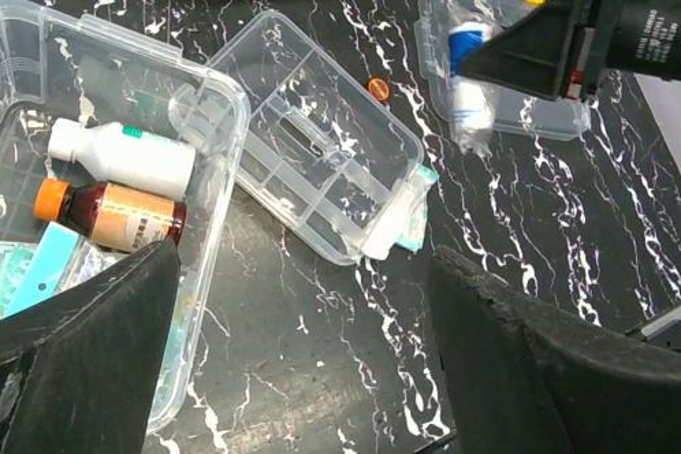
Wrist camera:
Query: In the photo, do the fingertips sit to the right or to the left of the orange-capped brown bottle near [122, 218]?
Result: right
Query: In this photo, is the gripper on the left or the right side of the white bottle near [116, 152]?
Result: right
